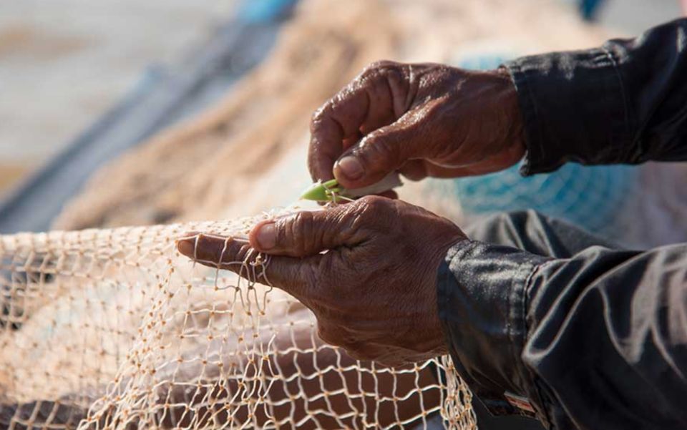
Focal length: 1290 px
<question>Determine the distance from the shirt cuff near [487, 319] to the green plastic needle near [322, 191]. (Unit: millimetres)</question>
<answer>190 mm</answer>
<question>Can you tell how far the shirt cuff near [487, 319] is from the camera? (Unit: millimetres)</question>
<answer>781 mm</answer>
